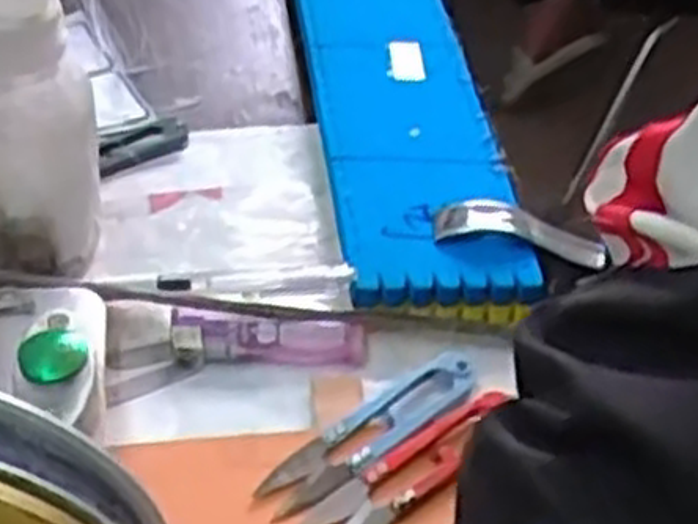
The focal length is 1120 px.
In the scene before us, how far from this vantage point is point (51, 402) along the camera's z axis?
36.8cm

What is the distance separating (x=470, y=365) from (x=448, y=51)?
20.7 cm

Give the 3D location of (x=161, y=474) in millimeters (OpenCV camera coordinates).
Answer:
(-69, 78, 407)

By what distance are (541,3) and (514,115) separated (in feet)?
0.56

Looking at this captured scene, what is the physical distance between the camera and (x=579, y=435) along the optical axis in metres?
0.27

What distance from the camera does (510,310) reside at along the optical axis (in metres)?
0.47

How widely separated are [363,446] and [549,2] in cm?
133.6

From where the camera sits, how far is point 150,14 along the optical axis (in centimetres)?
61.5

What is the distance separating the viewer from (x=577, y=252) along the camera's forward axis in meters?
0.47

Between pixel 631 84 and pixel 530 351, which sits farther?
pixel 631 84

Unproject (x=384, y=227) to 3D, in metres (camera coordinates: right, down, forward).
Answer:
(0.015, -0.015, 0.480)

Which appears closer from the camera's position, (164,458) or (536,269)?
(164,458)

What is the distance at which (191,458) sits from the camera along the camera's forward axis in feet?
1.35

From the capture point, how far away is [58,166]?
1.418ft

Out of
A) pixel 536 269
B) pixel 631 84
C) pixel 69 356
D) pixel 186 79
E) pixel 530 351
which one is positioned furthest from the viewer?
pixel 631 84

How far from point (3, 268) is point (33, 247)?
0.064 feet

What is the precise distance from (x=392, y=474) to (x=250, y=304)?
0.09 m

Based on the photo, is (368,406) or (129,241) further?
(129,241)

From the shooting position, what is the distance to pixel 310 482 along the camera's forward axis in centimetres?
40.3

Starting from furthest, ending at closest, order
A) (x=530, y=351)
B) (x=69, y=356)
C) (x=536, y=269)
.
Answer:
(x=536, y=269)
(x=69, y=356)
(x=530, y=351)

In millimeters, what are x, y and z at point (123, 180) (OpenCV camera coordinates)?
(-106, -39, 520)

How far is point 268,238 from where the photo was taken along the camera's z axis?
50.5cm

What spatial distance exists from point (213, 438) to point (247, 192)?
0.483ft
